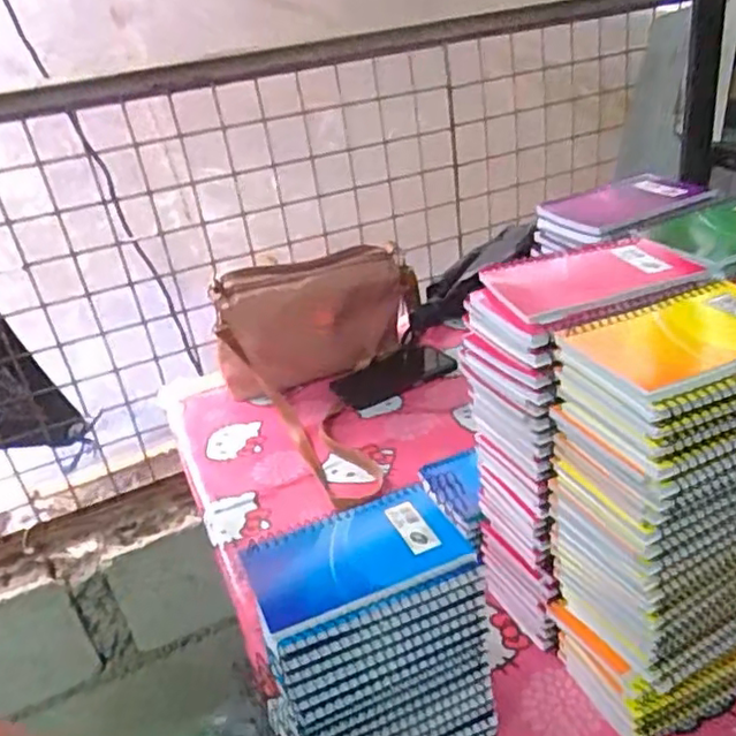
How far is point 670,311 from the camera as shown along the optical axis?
1.413ft

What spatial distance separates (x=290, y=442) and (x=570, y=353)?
0.502m

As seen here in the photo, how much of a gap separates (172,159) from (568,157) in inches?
24.38

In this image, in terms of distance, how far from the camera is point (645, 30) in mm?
1161

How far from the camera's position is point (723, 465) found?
0.382 meters

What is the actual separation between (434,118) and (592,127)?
0.300 metres

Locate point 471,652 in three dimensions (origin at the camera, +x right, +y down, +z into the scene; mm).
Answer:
(69, 188, 463)

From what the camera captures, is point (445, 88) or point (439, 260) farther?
point (439, 260)

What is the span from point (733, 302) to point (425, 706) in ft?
1.060

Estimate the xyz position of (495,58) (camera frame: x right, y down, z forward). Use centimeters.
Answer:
(18.6, -44.4, 107.8)

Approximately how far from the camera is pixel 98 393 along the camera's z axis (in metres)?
1.024

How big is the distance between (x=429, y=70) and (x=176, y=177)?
37.5 cm

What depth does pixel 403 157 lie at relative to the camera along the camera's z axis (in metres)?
1.081

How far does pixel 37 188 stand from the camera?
35.59 inches

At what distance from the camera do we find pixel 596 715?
1.649 feet

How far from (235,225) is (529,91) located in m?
0.496

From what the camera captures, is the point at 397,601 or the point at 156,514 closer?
the point at 397,601

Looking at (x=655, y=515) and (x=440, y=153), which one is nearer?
(x=655, y=515)

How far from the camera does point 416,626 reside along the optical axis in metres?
0.433

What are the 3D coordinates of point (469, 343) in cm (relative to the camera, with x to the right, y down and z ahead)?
(7.0, -1.6, 49.9)

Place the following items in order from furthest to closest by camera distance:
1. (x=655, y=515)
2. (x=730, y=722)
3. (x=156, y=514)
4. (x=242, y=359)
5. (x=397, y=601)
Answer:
1. (x=156, y=514)
2. (x=242, y=359)
3. (x=730, y=722)
4. (x=397, y=601)
5. (x=655, y=515)

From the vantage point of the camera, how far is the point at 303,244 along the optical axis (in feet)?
3.452

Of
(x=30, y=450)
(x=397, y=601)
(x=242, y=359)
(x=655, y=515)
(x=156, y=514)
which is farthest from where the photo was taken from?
(x=156, y=514)
